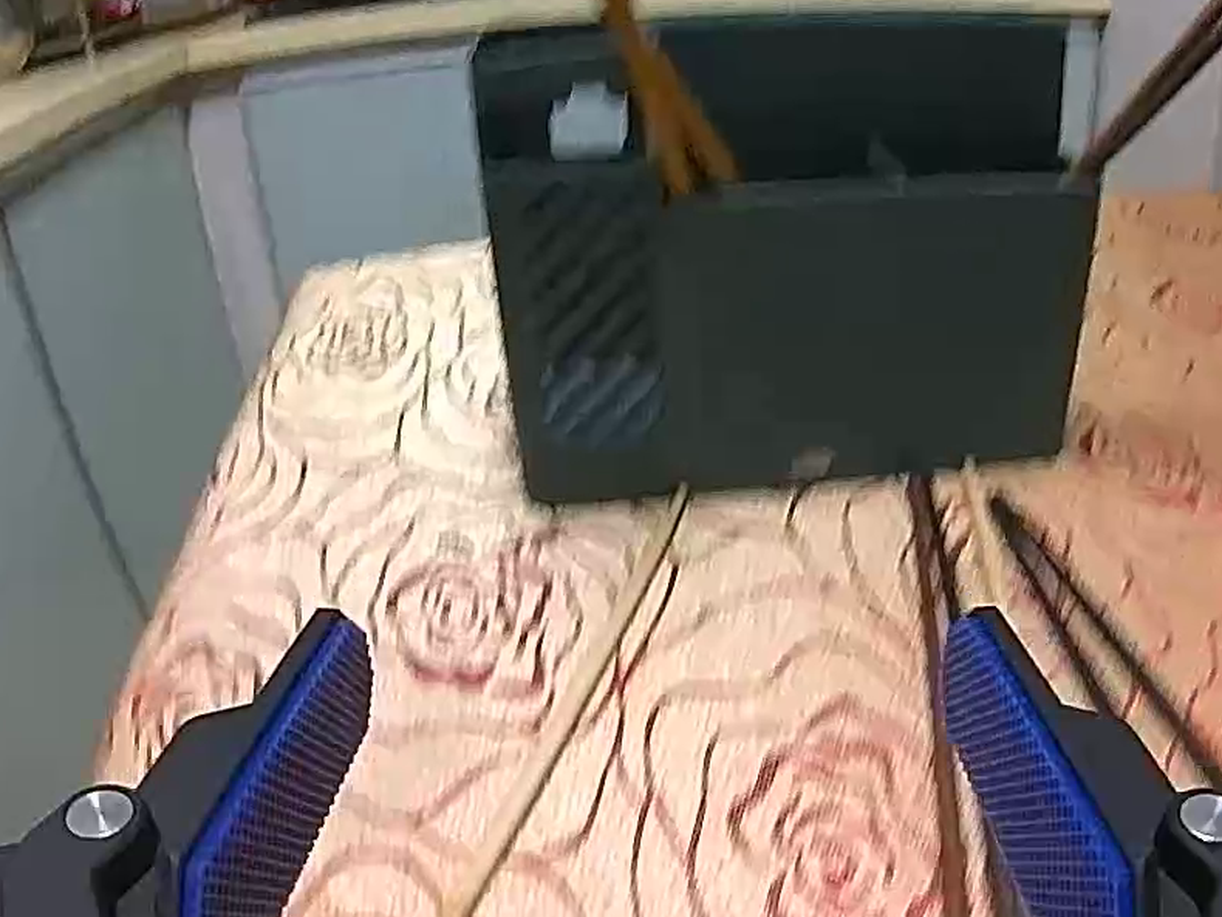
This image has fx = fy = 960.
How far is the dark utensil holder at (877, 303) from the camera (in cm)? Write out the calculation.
Actual span ≈ 16.3 cm
Edges: (774, 20), (811, 479)
Span in the image = sqrt((811 - 774)^2 + (479 - 20)^2) = 460 px
Depth = focal length * actual span / span in the image = 960 * 16.3 / 460 = 34.0 cm
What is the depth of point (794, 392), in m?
0.33
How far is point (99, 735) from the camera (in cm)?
76.9
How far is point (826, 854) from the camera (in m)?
0.21
